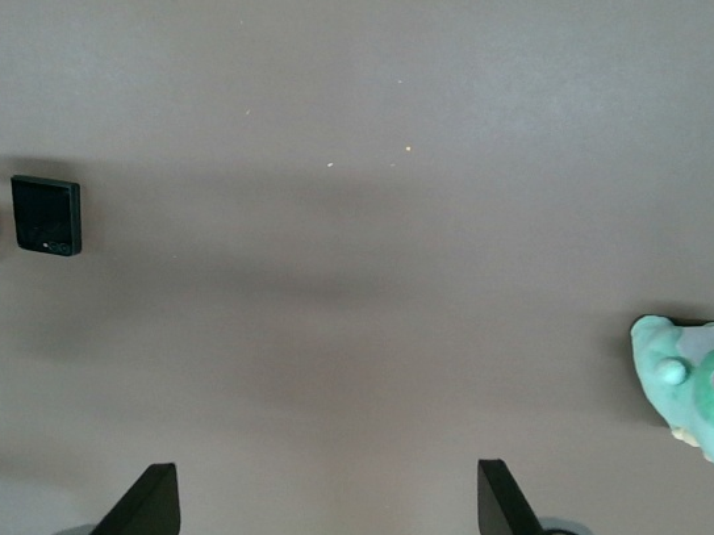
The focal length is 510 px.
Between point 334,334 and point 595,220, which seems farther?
point 334,334

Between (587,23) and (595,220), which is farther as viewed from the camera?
(595,220)

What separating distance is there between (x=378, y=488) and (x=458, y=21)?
0.519 m

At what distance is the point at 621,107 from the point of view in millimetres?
466

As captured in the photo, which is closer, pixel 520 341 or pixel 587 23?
pixel 587 23

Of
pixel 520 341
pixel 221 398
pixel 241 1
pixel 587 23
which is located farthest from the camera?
pixel 221 398

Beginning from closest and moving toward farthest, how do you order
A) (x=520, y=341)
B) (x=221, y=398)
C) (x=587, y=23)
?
(x=587, y=23) < (x=520, y=341) < (x=221, y=398)

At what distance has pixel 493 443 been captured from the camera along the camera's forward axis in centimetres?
57.3

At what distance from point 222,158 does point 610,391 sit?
1.575 ft

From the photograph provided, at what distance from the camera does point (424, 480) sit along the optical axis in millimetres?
599

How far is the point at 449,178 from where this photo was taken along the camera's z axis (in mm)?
506

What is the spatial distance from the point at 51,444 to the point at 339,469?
0.392 m

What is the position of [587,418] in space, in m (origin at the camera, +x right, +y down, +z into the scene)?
(0.253, 0.166, 0.548)

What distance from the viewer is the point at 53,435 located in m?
0.666

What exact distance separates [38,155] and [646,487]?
2.536 ft

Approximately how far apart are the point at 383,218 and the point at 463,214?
8.1 centimetres

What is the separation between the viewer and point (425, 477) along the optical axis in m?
0.597

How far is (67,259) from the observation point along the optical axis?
59.3 centimetres

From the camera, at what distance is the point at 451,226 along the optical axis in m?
0.518

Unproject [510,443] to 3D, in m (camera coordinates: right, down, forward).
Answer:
(0.175, 0.201, 0.569)

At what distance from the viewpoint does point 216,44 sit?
0.507m

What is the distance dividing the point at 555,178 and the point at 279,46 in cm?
29.5

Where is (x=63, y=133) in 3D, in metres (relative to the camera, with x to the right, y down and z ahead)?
(-0.317, -0.145, 0.554)
